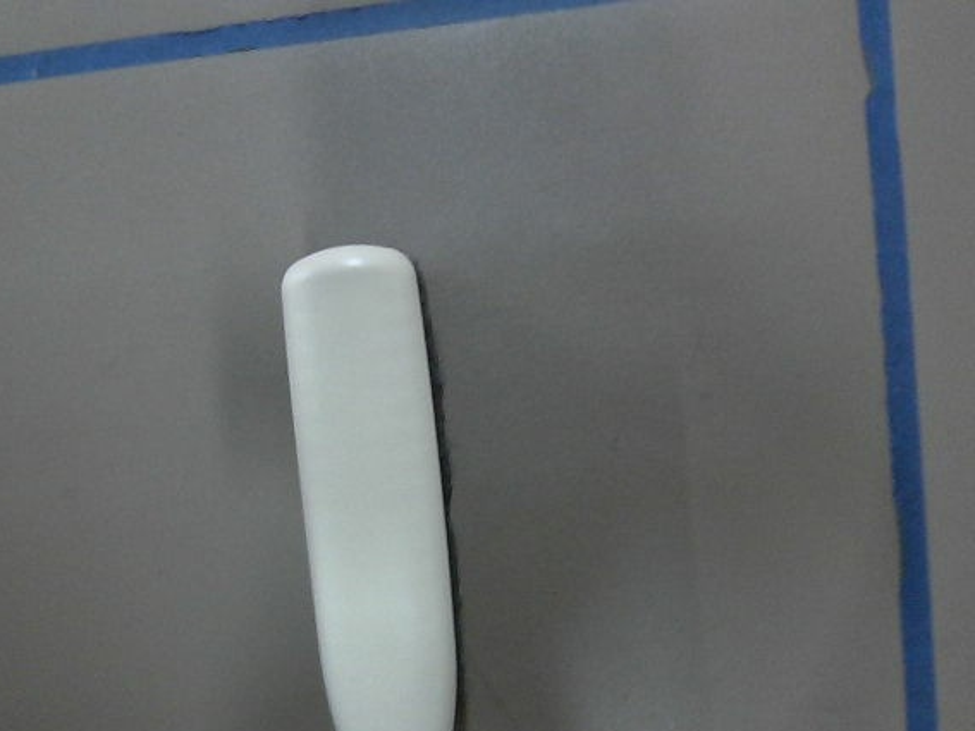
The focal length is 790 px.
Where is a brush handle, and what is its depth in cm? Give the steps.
Location: (358, 360)
Edge pixels: (308, 544), (443, 530)
Size in pixels = sqrt((443 - 308)^2 + (544 - 530)^2) = 136 px
Physical size ≈ 3.9 cm
Distance from the camera = focal length * physical size / size in pixels = 790 * 3.9 / 136 = 22.7 cm
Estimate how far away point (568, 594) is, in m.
0.273
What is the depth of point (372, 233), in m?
0.276
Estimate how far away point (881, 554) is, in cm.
26.3
